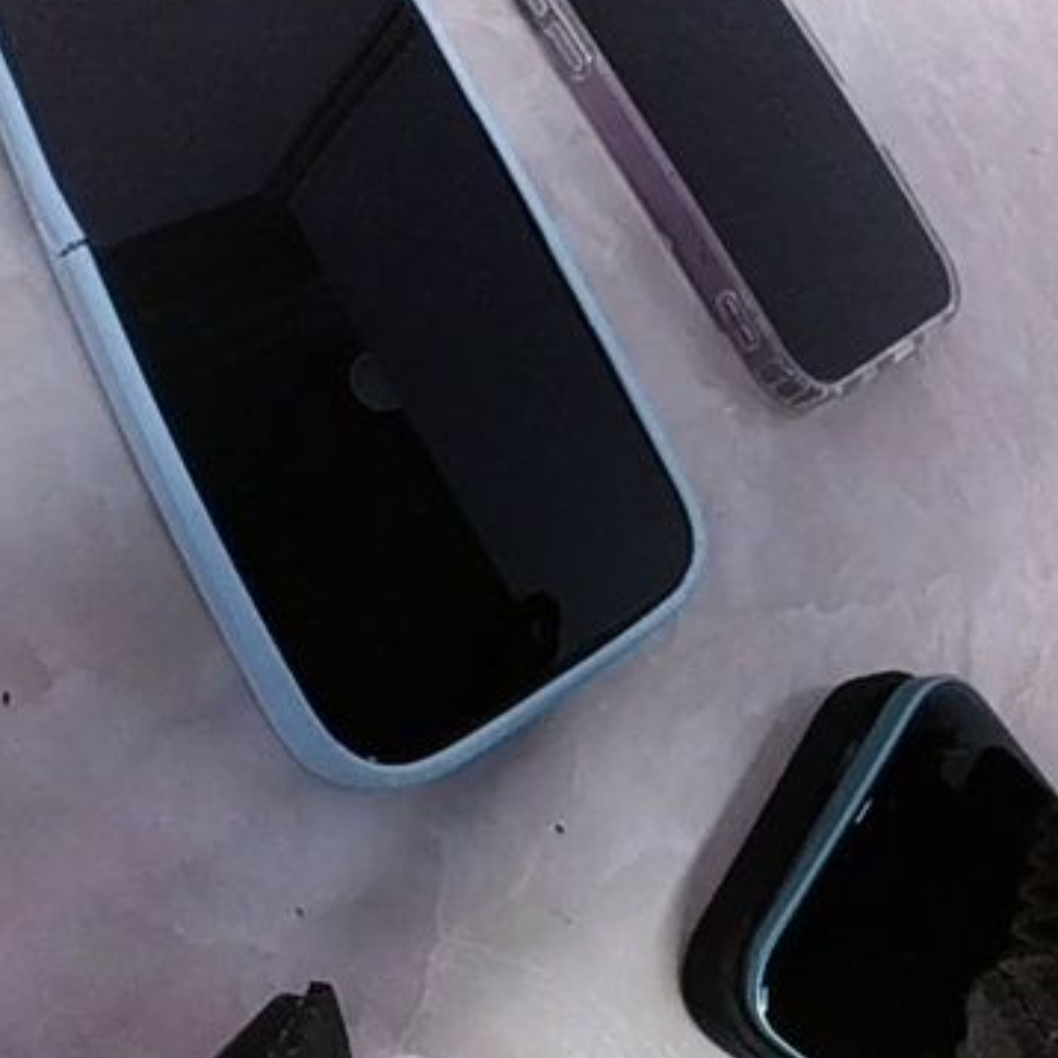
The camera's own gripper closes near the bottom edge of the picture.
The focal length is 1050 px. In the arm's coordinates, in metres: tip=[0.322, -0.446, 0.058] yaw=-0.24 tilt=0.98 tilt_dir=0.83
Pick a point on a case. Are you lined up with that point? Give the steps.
Case: pixel (595, 84)
Spot straight below the gripper: (447, 1004)
Error right in the picture ≈ 0.019 m
Error up in the picture ≈ 0.162 m
Picture right, in the arm's axes = (cos(yaw), sin(yaw)) = (cos(-0.24), sin(-0.24)) = (0.971, -0.238)
Picture up, in the arm's axes = (-sin(yaw), cos(yaw)) = (0.238, 0.971)
Move = error right × picture right + error up × picture up = 0.019 × (0.971, -0.238) + 0.162 × (0.238, 0.971) = (0.057, 0.153) m
New position = tip + move = (0.322, -0.446) + (0.057, 0.153) = (0.379, -0.293) m
Distance to move = √(0.057² + 0.153²) = 0.163 m
Lined up (within 0.02 m)? 0.163 ≥ 0.02, so no
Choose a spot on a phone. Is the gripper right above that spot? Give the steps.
Phone: pixel (418, 483)
Spot straight below the gripper: (447, 1004)
Error right in the picture ≈ -0.011 m
Error up in the picture ≈ 0.070 m
Picture right, in the arm's axes = (cos(yaw), sin(yaw)) = (cos(-0.24), sin(-0.24)) = (0.971, -0.238)
Picture up, in the arm's axes = (-sin(yaw), cos(yaw)) = (0.238, 0.971)
Move = error right × picture right + error up × picture up = -0.011 × (0.971, -0.238) + 0.070 × (0.238, 0.971) = (0.006, 0.071) m
New position = tip + move = (0.322, -0.446) + (0.006, 0.071) = (0.328, -0.375) m
Distance to move = √(0.006² + 0.071²) = 0.071 m
Lined up (within 0.02 m)? 0.071 ≥ 0.02, so no
